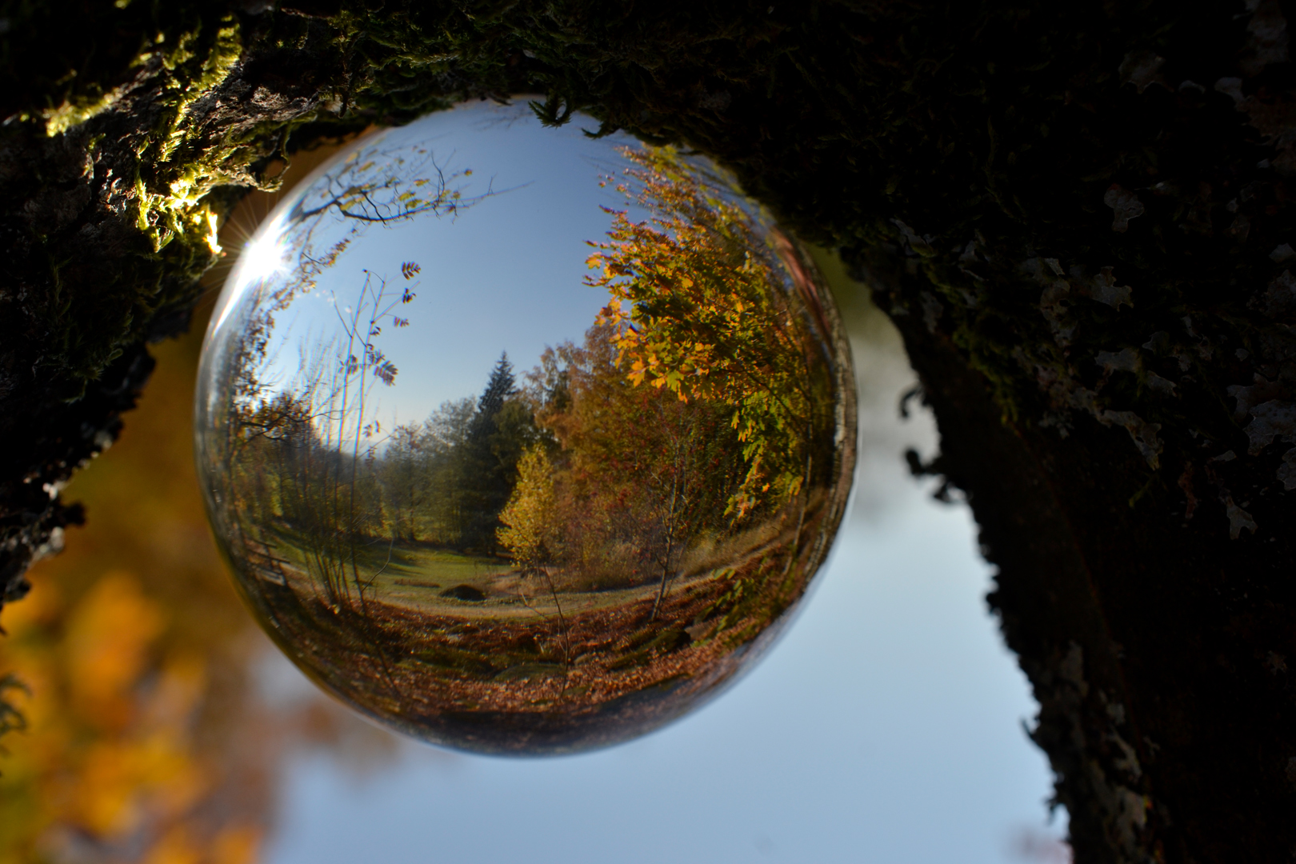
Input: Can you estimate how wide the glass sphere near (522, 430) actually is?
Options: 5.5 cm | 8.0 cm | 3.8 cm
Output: 8.0 cm
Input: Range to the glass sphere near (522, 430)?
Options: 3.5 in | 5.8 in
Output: 3.5 in
